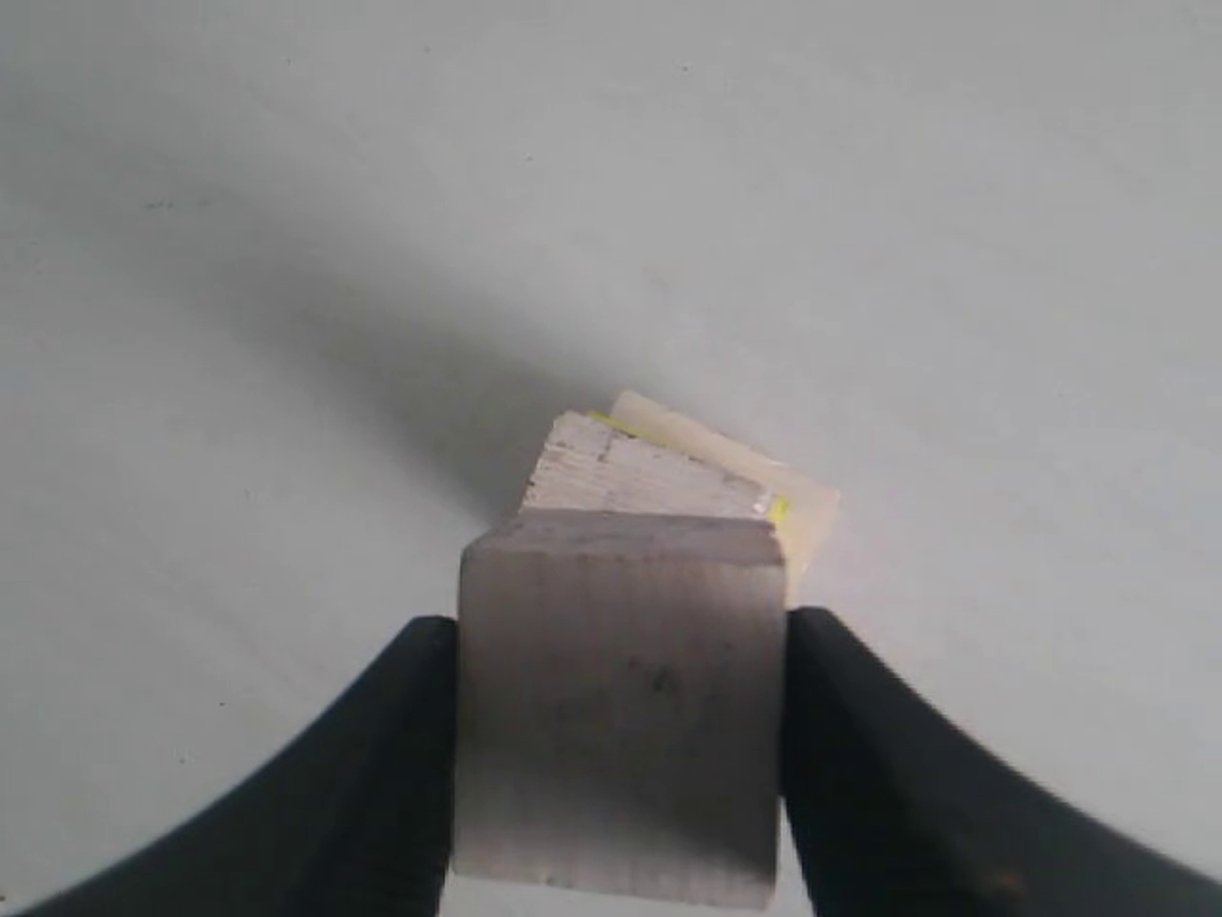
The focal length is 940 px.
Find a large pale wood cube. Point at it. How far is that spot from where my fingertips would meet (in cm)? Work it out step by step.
Where the fingertips would meet: at (620, 687), depth ≈ 12.0 cm
Large pale wood cube: at (621, 639), depth ≈ 11.1 cm
Ahead = object depth - fingertip depth = 11.1 - 12.0 = -0.9 cm
Right of the fingertips ≈ 0.0 cm
Down from the fingertips ≈ -0.8 cm
Total distance = √(ahead² + right² + down²) = √((-0.9)² + 0.0² + (-0.8)²) = 1.2 cm
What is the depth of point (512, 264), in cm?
41.7
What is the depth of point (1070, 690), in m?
0.355
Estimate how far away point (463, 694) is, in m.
0.113
